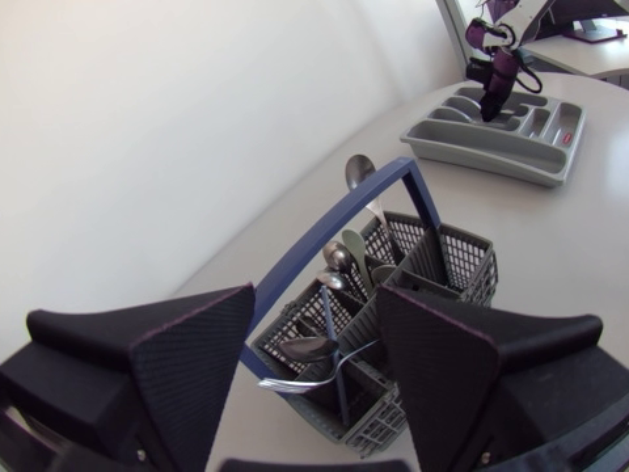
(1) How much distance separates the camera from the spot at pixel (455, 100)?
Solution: The camera sees the spot at pixel (455, 100) at a depth of 61.5 cm.
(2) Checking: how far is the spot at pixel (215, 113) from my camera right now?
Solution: From where the picture was taken, the spot at pixel (215, 113) is about 63.3 cm away.
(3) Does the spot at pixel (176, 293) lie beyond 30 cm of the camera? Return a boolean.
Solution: True
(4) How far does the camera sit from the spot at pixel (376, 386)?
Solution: The camera is separated from the spot at pixel (376, 386) by 21.9 cm.
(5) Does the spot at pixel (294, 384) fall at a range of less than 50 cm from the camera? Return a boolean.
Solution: True
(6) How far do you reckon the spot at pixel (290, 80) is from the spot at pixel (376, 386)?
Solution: Measured point to point, the spot at pixel (290, 80) and the spot at pixel (376, 386) are 73.3 cm apart.
